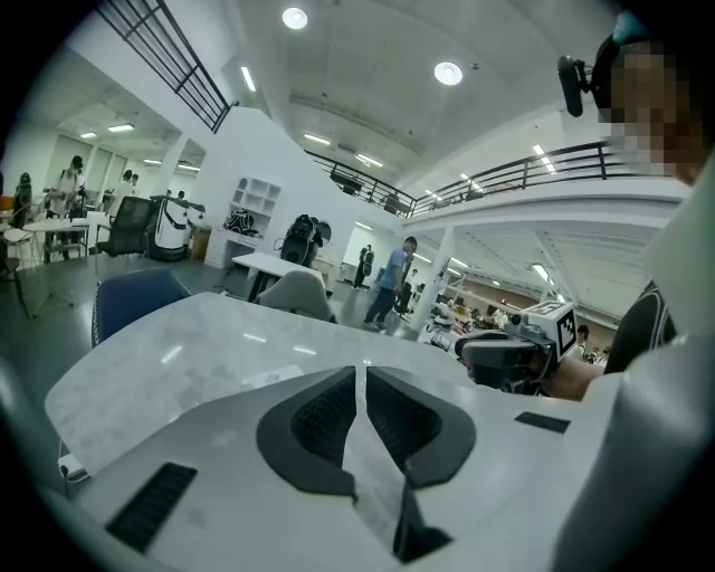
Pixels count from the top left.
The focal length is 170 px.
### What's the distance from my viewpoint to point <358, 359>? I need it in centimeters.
50 cm

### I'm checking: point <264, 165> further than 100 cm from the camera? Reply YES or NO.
YES

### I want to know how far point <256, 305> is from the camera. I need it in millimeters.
586 mm

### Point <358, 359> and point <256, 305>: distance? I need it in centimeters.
43 cm

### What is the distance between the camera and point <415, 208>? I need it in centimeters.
538 cm

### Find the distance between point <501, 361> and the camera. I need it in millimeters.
160 mm

